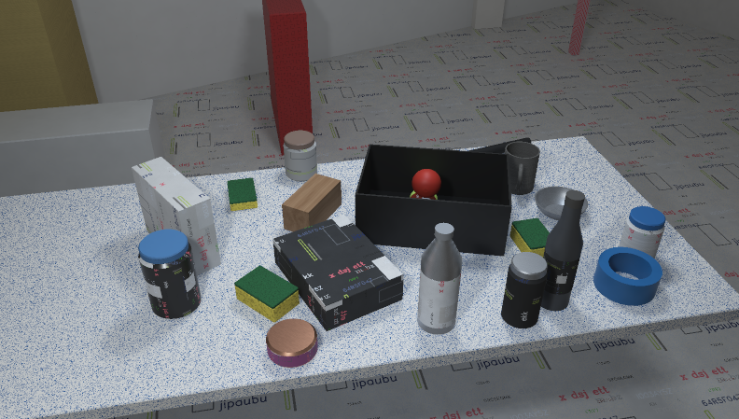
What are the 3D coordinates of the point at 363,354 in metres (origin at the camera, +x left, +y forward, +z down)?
(0.010, 1.081, 0.242)

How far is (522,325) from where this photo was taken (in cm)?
111.8

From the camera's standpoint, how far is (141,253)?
1.073 meters

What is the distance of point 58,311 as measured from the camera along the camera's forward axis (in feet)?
3.805

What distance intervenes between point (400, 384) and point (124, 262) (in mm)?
894

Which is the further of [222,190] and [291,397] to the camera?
[291,397]

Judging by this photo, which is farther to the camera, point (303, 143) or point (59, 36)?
point (59, 36)

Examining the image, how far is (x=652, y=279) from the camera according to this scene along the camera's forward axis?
116.6 cm

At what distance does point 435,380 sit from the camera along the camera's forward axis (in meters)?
1.847

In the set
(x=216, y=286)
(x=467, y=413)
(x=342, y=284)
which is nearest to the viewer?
(x=342, y=284)

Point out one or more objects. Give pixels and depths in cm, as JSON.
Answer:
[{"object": "sponge", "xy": [242, 194], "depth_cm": 142.6}, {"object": "jar", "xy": [524, 289], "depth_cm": 107.2}]

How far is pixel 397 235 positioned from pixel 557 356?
2.905 feet

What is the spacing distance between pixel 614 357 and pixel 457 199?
2.761 ft

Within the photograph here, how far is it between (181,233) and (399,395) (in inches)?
36.66

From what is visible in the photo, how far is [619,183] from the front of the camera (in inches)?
59.61

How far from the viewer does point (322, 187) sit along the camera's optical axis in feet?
4.531

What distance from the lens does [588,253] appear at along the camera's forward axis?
130.2cm

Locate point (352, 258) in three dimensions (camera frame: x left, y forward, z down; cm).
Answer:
(3.2, 118.8, 9.1)
